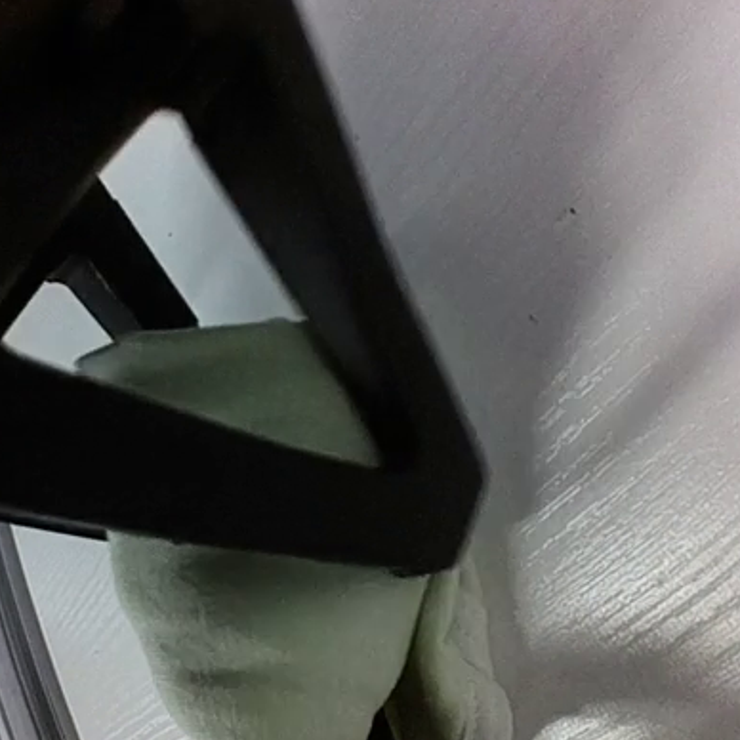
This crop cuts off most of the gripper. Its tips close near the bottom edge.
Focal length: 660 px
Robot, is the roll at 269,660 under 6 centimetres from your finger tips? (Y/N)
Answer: Y
